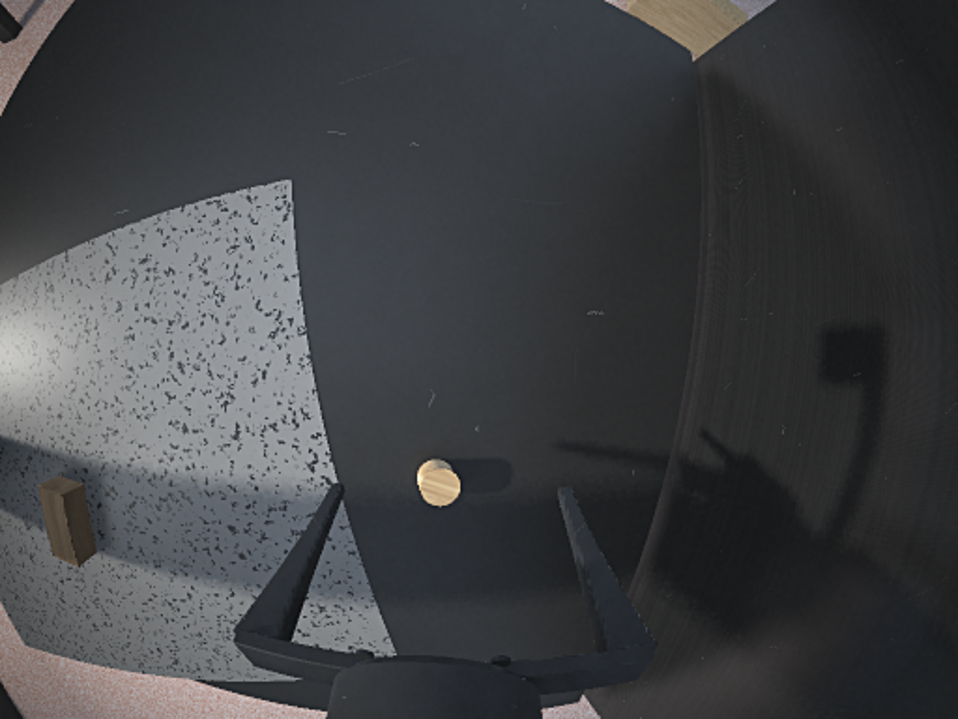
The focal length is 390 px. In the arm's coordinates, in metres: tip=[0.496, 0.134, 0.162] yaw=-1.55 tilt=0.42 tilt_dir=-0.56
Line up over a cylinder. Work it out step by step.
Cylinder: pixel (438, 482)
Spot straight below the gripper: (426, 448)
Offset right in the picture ≈ 0.005 m
Offset up in the picture ≈ -0.017 m
Picture right, in the arm's axes = (cos(yaw), sin(yaw)) = (cos(-1.55), sin(-1.55)) = (0.021, -1.000)
Picture up, in the arm's axes = (-sin(yaw), cos(yaw)) = (1.000, 0.021)
Move = offset right × picture right + offset up × picture up = 0.005 × (0.021, -1.000) + (-0.017) × (1.000, 0.021) = (-0.017, -0.005) m
Goal = tip + move = (0.496, 0.134) + (-0.017, -0.005) = (0.479, 0.129) m
Distance to move = √((-0.017)² + (-0.005)²) = 0.018 m
Lined up before moving (within 0.02 m)? 0.018 < 0.02, so yes
